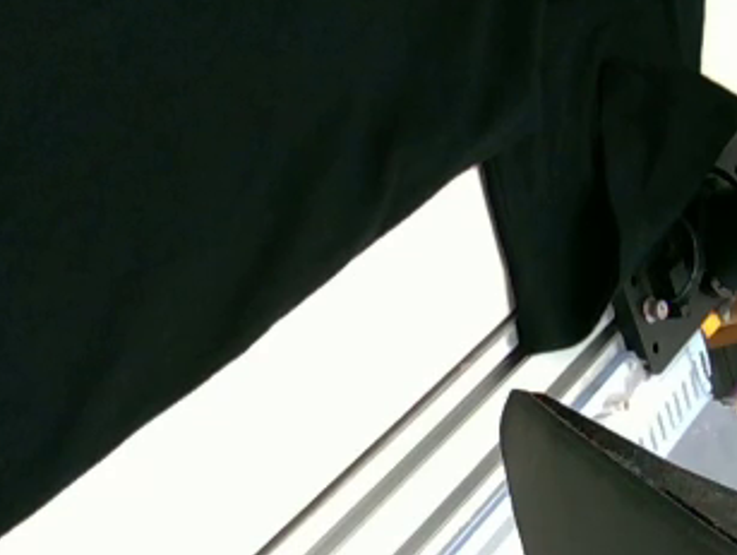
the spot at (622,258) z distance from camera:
48.3 cm
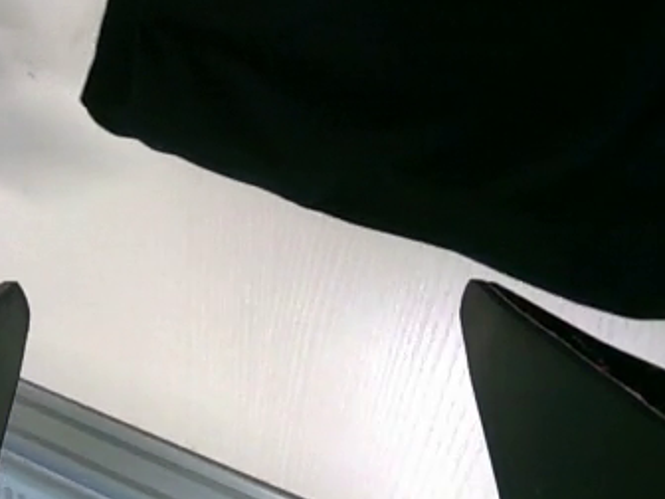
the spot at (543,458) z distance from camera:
11.7 cm
